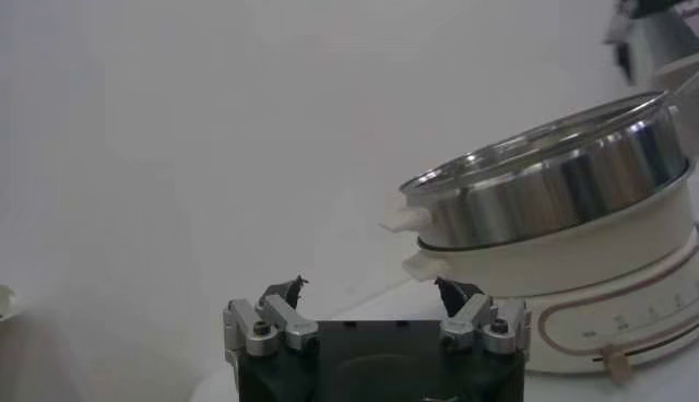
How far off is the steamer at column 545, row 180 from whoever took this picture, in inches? Roughly 11.5 inches.
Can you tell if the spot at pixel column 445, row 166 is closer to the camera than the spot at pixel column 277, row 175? Yes.
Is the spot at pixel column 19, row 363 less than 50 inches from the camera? Yes.
